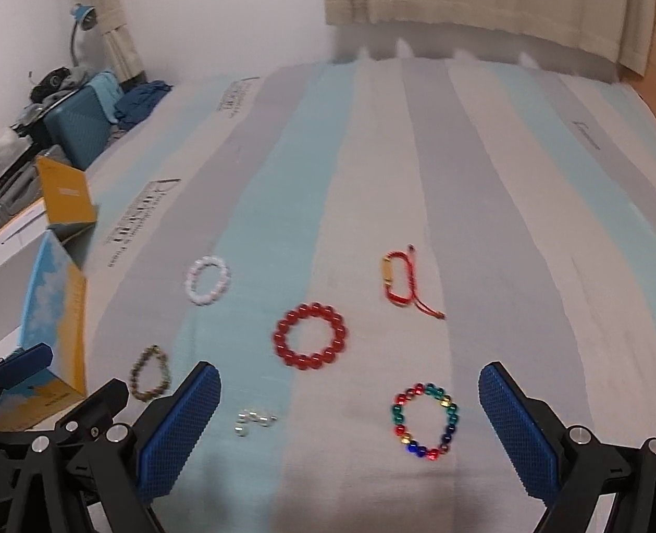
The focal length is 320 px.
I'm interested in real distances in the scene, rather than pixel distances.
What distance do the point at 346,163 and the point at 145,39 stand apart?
117.7 centimetres

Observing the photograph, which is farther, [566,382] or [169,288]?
[169,288]

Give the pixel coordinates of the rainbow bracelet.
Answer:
(425, 420)

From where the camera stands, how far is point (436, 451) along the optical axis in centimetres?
22.5

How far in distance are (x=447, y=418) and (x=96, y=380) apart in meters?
0.401

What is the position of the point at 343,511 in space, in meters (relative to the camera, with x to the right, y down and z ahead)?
(0.008, 0.197, 0.204)

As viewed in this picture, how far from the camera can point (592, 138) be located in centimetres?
56.8

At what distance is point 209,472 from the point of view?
235 millimetres

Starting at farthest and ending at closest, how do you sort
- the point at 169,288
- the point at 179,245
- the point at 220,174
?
1. the point at 220,174
2. the point at 179,245
3. the point at 169,288

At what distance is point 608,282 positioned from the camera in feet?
0.977

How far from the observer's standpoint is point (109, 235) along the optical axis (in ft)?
1.687

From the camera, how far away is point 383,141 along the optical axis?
59.3 cm

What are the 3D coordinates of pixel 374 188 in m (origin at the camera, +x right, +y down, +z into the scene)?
(0.072, -0.121, 0.485)

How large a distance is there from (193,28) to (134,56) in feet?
0.912

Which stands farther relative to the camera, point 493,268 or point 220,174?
point 220,174

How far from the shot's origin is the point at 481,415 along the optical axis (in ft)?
0.783

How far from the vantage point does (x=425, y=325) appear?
0.308m

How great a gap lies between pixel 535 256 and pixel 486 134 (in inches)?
14.53
